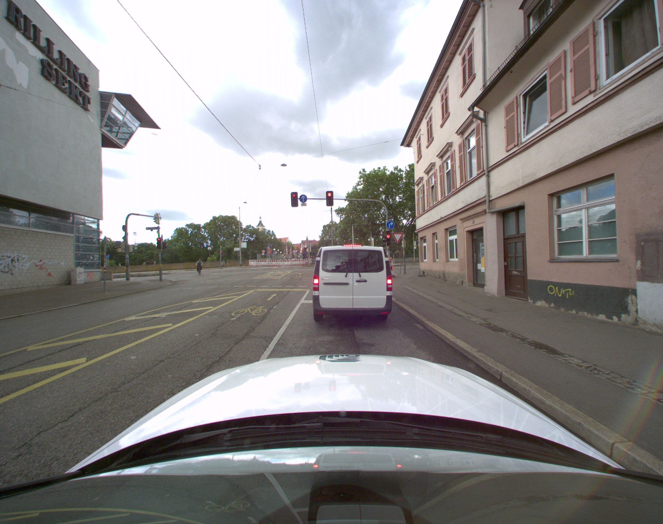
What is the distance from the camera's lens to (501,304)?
7433 millimetres

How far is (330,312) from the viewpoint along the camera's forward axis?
17.8ft

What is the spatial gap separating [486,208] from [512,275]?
2614 mm

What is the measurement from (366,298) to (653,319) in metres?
5.29

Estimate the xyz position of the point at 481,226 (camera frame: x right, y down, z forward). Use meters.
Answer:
(5.89, -1.35, 10.07)

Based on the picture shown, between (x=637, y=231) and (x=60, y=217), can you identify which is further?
(x=60, y=217)

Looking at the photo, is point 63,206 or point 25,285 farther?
point 63,206

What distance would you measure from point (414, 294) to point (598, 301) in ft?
16.9

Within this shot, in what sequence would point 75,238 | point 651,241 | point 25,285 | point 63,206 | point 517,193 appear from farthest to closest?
point 75,238, point 63,206, point 25,285, point 517,193, point 651,241

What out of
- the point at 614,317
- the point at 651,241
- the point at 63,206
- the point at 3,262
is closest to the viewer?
the point at 651,241

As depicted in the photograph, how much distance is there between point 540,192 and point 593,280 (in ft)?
8.92

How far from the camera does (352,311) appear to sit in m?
5.47

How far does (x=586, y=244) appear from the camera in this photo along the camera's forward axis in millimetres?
6016

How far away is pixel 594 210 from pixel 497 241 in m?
3.27

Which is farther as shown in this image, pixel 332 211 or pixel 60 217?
pixel 332 211

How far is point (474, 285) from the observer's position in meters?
11.3

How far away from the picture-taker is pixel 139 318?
21.7ft

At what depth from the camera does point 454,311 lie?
6.92 m

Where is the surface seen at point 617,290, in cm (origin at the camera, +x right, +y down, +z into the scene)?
(589, 61, 519)

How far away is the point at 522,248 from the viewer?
8.12 metres

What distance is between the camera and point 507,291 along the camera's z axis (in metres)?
8.91

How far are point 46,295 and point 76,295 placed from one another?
123 cm

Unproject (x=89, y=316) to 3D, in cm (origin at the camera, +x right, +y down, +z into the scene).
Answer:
(-708, 159, 711)
